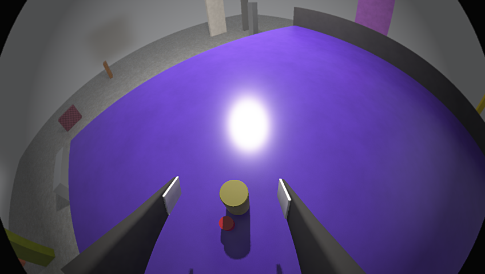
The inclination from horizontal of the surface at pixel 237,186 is 0 deg.
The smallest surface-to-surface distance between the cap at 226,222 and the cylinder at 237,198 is 0.6 cm.
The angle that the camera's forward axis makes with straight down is 39 deg.
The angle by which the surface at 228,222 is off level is 0 deg.
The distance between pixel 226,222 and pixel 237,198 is 3.8 cm.
